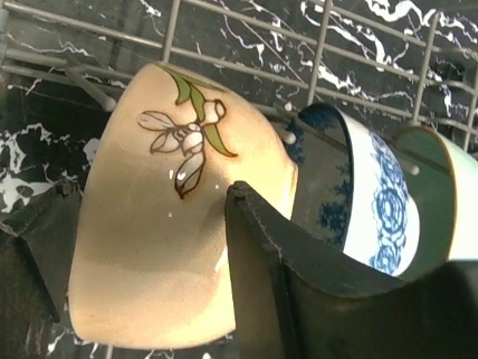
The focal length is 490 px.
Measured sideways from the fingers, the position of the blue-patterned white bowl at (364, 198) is 9 cm right.
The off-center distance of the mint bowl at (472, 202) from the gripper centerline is 16 cm right.
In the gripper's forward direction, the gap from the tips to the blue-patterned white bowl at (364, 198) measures 3 cm.
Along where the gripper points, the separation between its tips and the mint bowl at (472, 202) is 5 cm.
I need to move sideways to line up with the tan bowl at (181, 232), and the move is 1 cm right.
